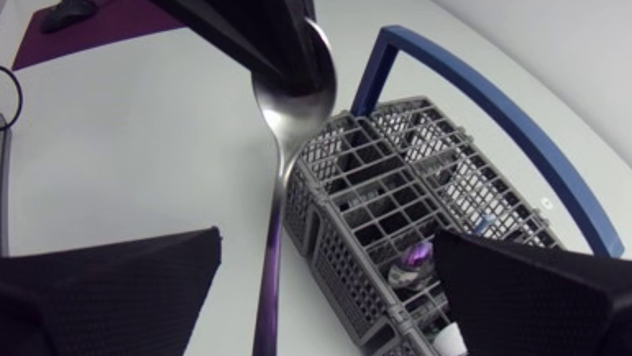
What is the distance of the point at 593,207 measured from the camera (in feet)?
0.480

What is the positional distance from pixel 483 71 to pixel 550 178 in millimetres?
521

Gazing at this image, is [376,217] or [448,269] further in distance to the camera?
[376,217]

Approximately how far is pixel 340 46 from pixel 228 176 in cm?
32.0

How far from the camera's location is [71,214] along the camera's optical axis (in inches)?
13.43

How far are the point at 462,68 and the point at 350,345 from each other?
240mm

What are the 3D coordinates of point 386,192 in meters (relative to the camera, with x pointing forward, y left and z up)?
(0.256, -0.049, -0.011)

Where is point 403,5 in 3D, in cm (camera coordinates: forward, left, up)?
(73.8, -18.9, 37.5)

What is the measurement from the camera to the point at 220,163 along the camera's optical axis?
41.1cm

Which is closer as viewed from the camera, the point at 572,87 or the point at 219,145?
the point at 219,145

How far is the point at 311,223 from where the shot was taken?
0.957ft

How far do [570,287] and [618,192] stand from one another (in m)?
0.598

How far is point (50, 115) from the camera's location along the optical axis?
1.382 feet

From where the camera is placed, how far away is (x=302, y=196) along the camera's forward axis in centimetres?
29.1

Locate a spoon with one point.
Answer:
(273,210)

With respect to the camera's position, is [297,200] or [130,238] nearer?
[297,200]

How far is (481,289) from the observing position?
0.076 m

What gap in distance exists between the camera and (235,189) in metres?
0.392
